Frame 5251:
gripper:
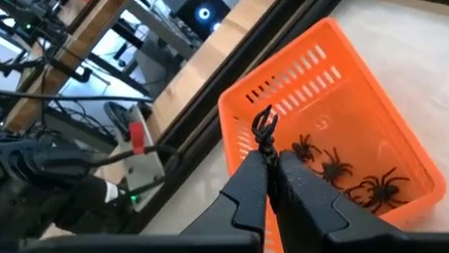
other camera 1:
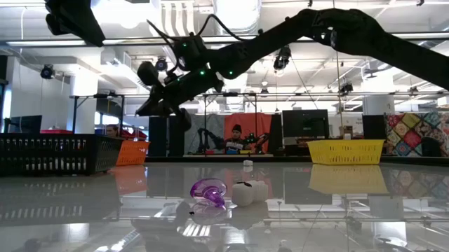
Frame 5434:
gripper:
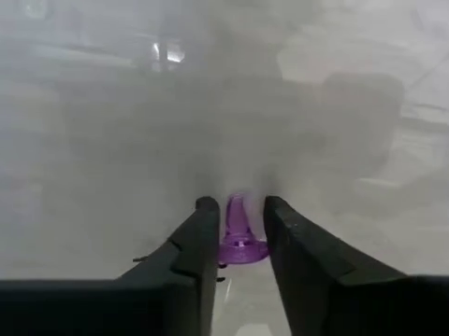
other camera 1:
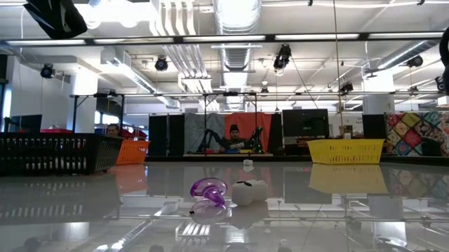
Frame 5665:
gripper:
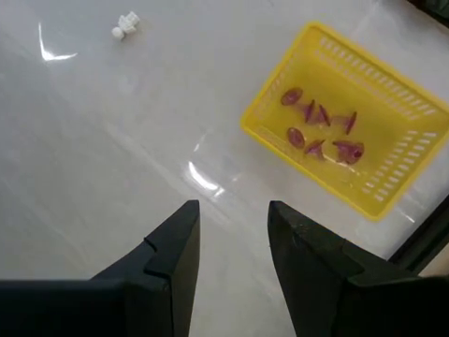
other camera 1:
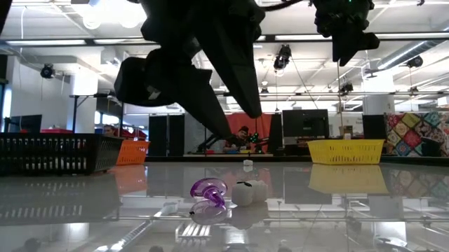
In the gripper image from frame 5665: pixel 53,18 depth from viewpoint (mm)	354
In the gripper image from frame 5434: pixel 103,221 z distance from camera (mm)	112
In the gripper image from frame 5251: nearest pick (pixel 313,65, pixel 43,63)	pixel 313,65
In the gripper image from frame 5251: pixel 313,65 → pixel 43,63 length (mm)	1303
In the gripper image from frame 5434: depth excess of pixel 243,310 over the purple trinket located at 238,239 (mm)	24
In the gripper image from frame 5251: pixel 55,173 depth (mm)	301
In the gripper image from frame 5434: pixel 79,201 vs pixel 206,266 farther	pixel 79,201
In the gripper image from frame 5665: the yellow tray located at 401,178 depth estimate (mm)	275
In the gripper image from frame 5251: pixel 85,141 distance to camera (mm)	1418
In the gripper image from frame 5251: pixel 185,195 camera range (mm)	338
